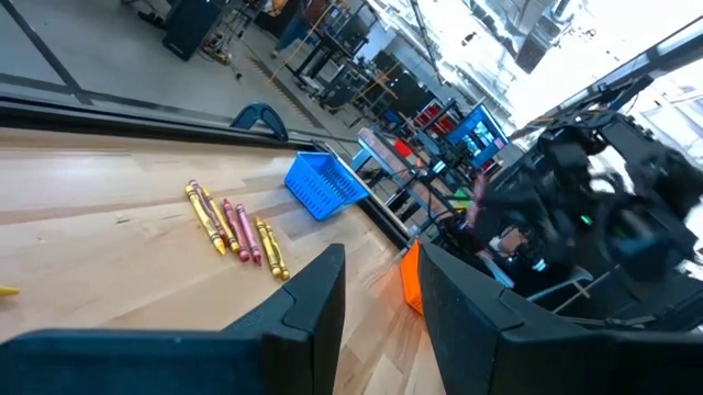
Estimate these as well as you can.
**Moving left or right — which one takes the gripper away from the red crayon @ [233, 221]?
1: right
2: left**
1: right

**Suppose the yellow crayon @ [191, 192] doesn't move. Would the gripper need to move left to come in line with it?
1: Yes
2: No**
1: Yes

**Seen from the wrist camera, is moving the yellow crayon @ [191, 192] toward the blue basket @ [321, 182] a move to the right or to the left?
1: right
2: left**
1: right

